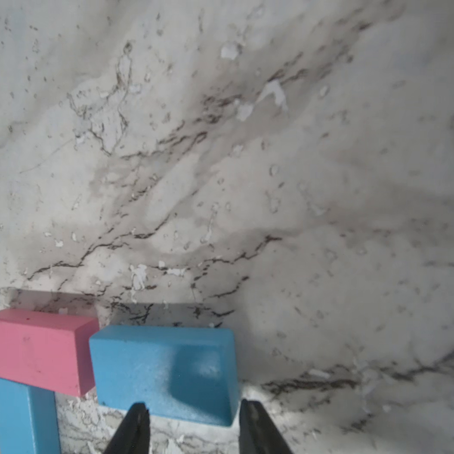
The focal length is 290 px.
| distance, fingertips to the pink block at (39, 350) (millimeters) | 76 |
| the light blue block at (162, 372) lateral position vs fingertips (millimeters; count left as positive) | 10 |
| axial distance tip to the light blue block at (162, 372) (millimeters) | 13 |
